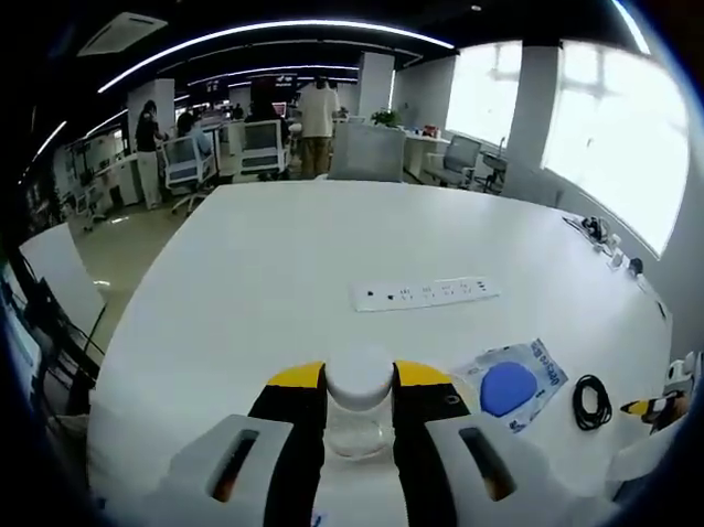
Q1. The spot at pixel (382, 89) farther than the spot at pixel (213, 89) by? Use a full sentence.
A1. The front-to-back separation from the spot at pixel (213, 89) back to the spot at pixel (382, 89) is 245 cm.

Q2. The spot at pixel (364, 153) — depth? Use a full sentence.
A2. The camera sees the spot at pixel (364, 153) at a depth of 139 cm.

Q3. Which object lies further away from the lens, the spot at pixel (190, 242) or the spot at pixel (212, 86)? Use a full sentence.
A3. Of the pair the spot at pixel (190, 242) and the spot at pixel (212, 86), the one farther out is the spot at pixel (212, 86).

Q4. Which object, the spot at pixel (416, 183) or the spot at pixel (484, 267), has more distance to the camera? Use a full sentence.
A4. Comparing the spot at pixel (484, 267) and the spot at pixel (416, 183), the more distant object is the spot at pixel (416, 183).

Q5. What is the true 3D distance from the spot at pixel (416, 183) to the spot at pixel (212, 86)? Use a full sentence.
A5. The vector from the spot at pixel (416, 183) to the spot at pixel (212, 86) has a length of 331 cm.

